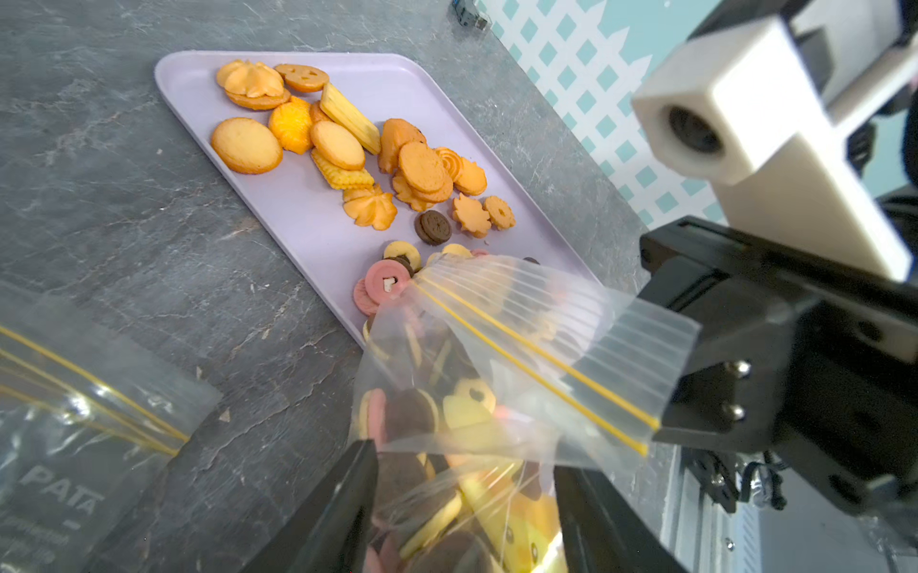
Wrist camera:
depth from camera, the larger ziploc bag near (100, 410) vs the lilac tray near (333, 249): closer
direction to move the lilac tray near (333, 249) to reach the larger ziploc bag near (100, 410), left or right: left
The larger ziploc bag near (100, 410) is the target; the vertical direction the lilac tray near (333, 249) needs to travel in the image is down.
